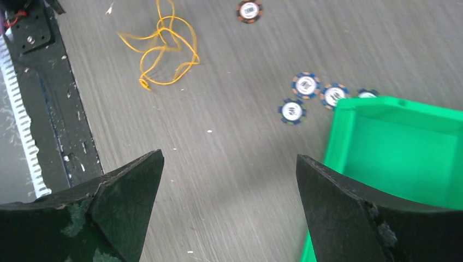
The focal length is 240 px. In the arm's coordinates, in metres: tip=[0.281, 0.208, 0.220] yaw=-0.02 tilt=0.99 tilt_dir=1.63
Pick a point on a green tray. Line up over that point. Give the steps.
Green tray: pixel (394, 149)
Going straight down, the gripper lands at: (246, 157)
Gap right in the image ≈ 0.207 m
Gap up in the image ≈ 0.010 m
Image right, in the arm's axes = (cos(yaw), sin(yaw)) = (cos(-0.02), sin(-0.02)) = (1.000, -0.020)
Image up, in the arm's axes = (-sin(yaw), cos(yaw)) = (0.020, 1.000)
Move = gap right * image right + gap up * image up = 0.207 * (1.000, -0.020) + 0.010 * (0.020, 1.000) = (0.207, 0.006) m
Target = tip + move = (0.281, 0.208) + (0.207, 0.006) = (0.488, 0.214) m
Length of the move = sqrt(0.207^2 + 0.006^2) = 0.207 m
Lined up to begin with (within 0.02 m)? 0.207 >= 0.02, so no
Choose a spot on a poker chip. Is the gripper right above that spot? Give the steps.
Poker chip: pixel (306, 82)
Going straight down, the gripper lands at: (246, 157)
Gap right in the image ≈ 0.089 m
Gap up in the image ≈ 0.111 m
Image right, in the arm's axes = (cos(yaw), sin(yaw)) = (cos(-0.02), sin(-0.02)) = (1.000, -0.020)
Image up, in the arm's axes = (-sin(yaw), cos(yaw)) = (0.020, 1.000)
Move = gap right * image right + gap up * image up = 0.089 * (1.000, -0.020) + 0.111 * (0.020, 1.000) = (0.091, 0.109) m
Target = tip + move = (0.281, 0.208) + (0.091, 0.109) = (0.372, 0.317) m
Length of the move = sqrt(0.091^2 + 0.109^2) = 0.142 m
Lined up (within 0.02 m)? 0.142 >= 0.02, so no
